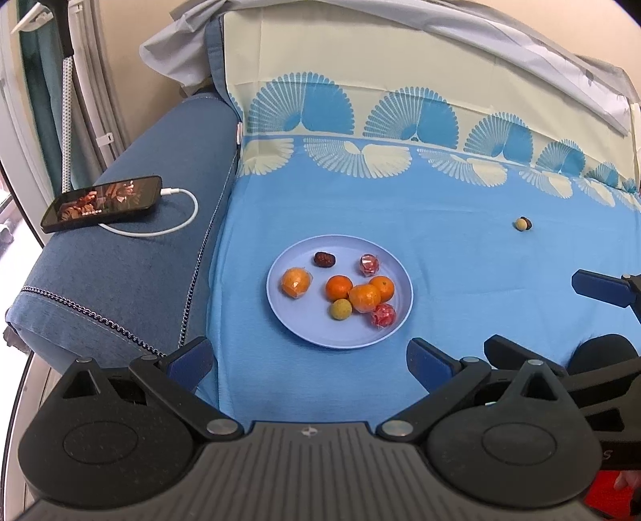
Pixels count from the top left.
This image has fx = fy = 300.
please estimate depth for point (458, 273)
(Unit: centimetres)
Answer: 44.5 cm
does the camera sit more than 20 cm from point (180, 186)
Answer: Yes
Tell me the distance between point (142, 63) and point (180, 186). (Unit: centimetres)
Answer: 73.2 cm
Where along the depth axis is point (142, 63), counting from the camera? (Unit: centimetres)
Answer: 68.5 cm
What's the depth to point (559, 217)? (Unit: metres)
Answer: 0.562 m
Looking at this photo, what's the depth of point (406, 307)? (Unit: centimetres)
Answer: 37.7 cm
